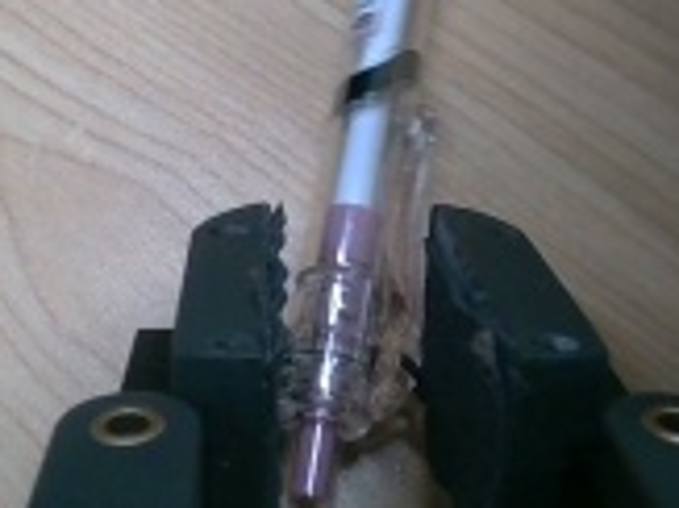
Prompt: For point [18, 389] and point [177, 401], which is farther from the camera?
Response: Point [18, 389]

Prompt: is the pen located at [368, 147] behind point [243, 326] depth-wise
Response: Yes

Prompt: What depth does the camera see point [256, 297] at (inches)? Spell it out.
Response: Three inches

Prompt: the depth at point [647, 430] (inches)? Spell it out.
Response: Three inches

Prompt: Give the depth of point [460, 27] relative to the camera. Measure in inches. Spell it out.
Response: Six inches

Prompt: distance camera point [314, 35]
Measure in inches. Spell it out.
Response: Six inches

